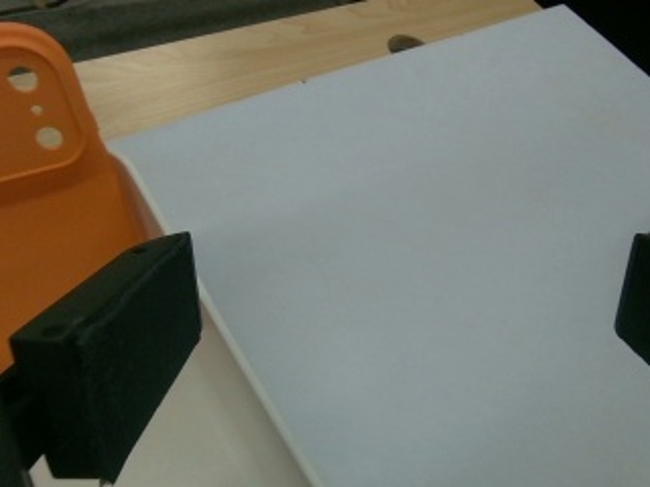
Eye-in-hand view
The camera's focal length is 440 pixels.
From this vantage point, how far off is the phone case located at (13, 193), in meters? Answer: 0.17 m
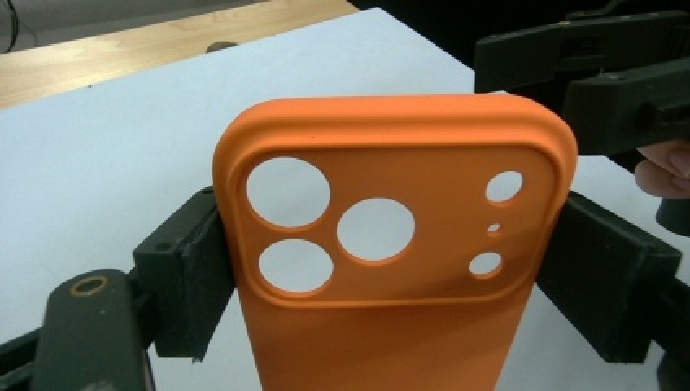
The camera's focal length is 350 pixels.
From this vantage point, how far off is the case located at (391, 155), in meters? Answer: 0.06 m
